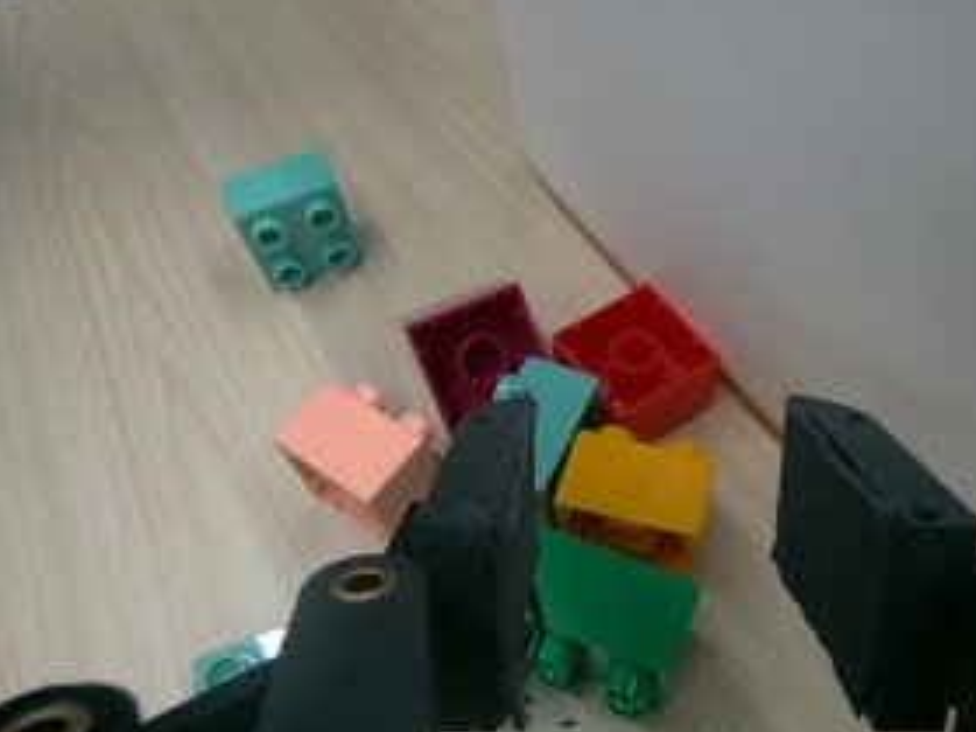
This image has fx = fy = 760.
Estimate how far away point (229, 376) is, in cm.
22.3
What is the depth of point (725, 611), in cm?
17.9
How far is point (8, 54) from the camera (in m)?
0.323
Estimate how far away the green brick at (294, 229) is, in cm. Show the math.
True size ≈ 3.5 cm
Endpoints: (271, 165), (312, 276)
Size in the image = √((312 - 271)² + (276 - 165)²) = 118 px
Depth = focal length · true size / size in the image = 760 · 3.5 / 118 = 22.5 cm
